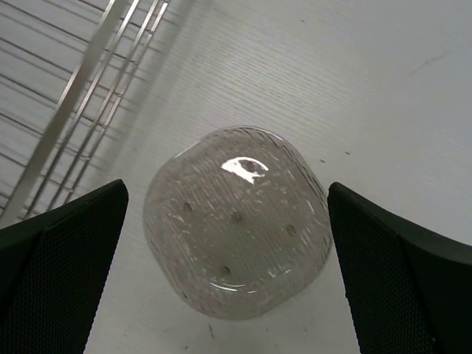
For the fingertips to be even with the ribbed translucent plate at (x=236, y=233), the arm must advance 5 cm.
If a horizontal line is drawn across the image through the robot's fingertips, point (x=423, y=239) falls below it.
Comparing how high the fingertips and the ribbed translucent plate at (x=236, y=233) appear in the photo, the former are higher.
